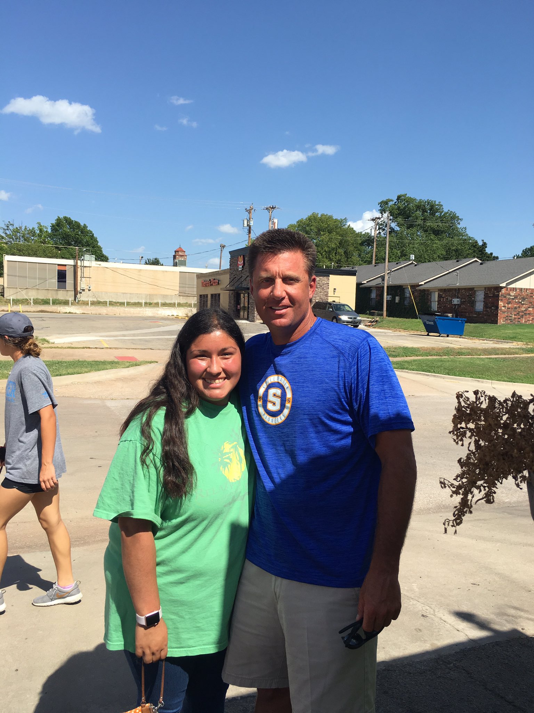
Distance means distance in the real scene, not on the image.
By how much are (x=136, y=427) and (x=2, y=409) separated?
339 inches

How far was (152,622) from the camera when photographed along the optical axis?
1711 mm

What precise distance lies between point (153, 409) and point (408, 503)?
879 millimetres

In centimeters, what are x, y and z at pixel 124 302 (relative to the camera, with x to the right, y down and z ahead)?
(-1717, -648, 6438)

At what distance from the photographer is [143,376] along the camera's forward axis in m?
12.9

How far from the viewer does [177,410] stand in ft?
5.93

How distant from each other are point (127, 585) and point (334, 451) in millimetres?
804

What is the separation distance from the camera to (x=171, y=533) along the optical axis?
5.88 feet

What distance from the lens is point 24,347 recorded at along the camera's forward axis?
3.32 m

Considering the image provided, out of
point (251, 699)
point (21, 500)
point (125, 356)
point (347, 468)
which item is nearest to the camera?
point (347, 468)

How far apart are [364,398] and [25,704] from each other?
2194 millimetres

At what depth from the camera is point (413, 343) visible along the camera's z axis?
79.9ft

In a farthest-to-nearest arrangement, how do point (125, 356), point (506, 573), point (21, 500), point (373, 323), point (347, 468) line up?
point (373, 323)
point (125, 356)
point (506, 573)
point (21, 500)
point (347, 468)

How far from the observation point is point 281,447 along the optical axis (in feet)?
6.02

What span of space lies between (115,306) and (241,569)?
60.2m

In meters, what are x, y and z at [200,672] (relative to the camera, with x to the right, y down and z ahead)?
(-0.24, 1.14, 1.93)

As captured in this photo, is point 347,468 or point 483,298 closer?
point 347,468

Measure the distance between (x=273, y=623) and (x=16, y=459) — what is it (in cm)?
204

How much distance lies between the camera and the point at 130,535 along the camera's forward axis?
170cm

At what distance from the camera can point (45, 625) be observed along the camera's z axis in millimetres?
3174

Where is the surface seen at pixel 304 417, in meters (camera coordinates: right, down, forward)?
(0.13, 0.21, 1.79)

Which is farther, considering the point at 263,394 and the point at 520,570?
the point at 520,570

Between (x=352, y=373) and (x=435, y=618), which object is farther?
(x=435, y=618)
